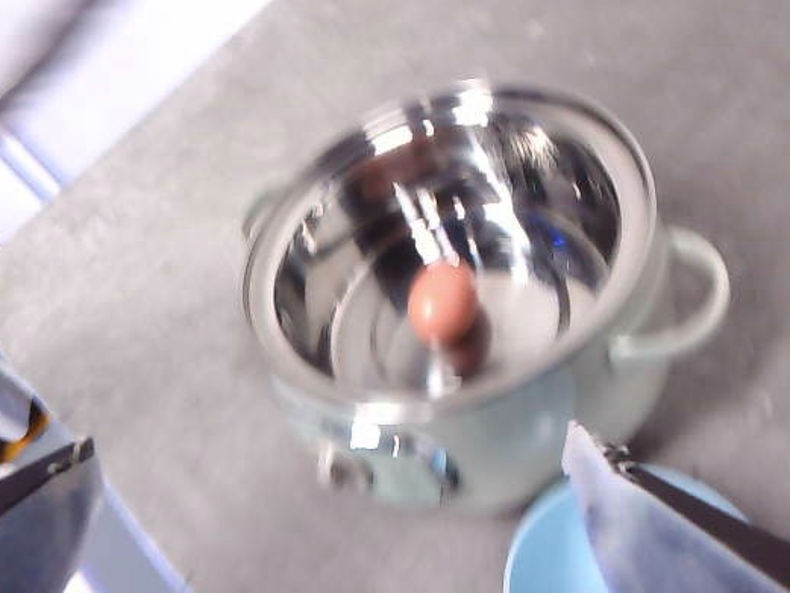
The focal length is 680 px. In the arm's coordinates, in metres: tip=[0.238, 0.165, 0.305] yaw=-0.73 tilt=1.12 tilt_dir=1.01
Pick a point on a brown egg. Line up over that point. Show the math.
Brown egg: pixel (443, 304)
Going straight down, the gripper lands: below the image
Gap right in the image ≈ 0.000 m
Gap up in the image ≈ 0.209 m
Image right, in the arm's axes = (cos(yaw), sin(yaw)) = (cos(-0.73), sin(-0.73)) = (0.745, -0.667)
Image up, in the arm's axes = (-sin(yaw), cos(yaw)) = (0.667, 0.745)
Move = gap right × image right + gap up × image up = 0.000 × (0.745, -0.667) + 0.209 × (0.667, 0.745) = (0.139, 0.156) m
New position = tip + move = (0.238, 0.165) + (0.139, 0.156) = (0.377, 0.321) m
Length of the move = √(0.139² + 0.156²) = 0.209 m
Already lined up (within 0.02 m)? 0.209 ≥ 0.02, so no
